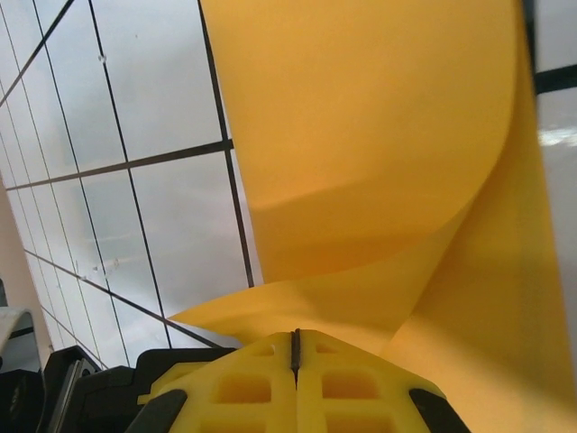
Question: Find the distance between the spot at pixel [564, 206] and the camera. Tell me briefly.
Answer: Looks like 69 mm.

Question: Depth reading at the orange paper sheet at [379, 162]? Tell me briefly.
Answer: 95 mm or so.

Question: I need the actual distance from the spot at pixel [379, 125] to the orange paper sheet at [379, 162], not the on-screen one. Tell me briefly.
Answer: Best guess: 10 mm.

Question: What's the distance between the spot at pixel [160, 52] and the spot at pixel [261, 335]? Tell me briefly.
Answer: Looks like 129 mm.

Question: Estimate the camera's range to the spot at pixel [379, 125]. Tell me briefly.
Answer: It's about 92 mm away.

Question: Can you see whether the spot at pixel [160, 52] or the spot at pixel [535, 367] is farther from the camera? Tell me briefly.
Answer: The more distant is the spot at pixel [160, 52].

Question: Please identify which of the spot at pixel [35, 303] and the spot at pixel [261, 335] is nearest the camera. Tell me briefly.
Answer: the spot at pixel [261, 335]

